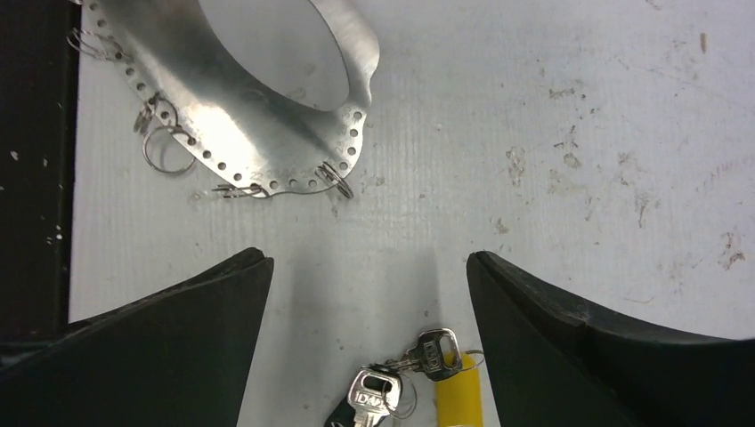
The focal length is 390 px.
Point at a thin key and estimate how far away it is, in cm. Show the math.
Pixel: (373, 382)
Edge pixels: (348, 393), (396, 407)
Size in the image = sqrt((396 - 348)^2 + (407 - 393)^2) = 50 px
Physical size: about 2.4 cm
Distance from the camera = focal length * physical size / size in the image = 390 * 2.4 / 50 = 18.7 cm
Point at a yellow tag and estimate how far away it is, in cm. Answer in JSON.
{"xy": [457, 390], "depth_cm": 19.3}
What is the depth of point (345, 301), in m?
0.195
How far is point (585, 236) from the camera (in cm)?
20.9
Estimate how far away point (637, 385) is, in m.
0.055
